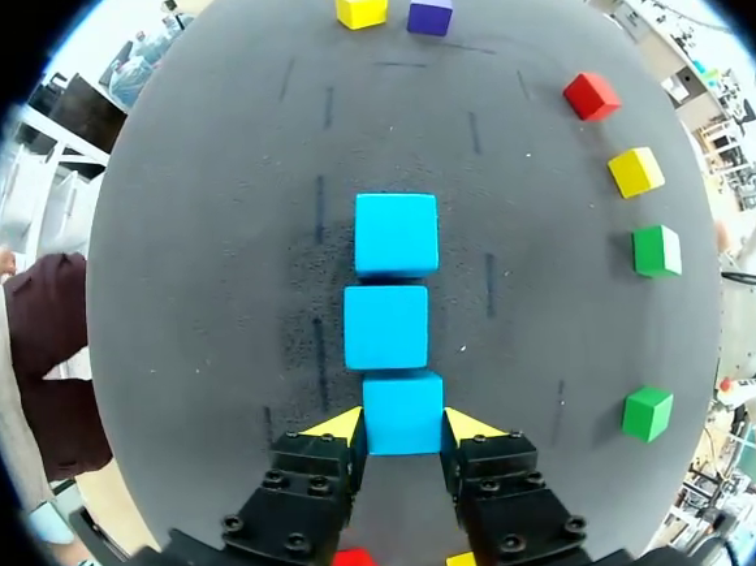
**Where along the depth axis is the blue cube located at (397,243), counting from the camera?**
Close to 3.8 inches.

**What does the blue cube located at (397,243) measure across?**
That'd be about 1.2 inches.

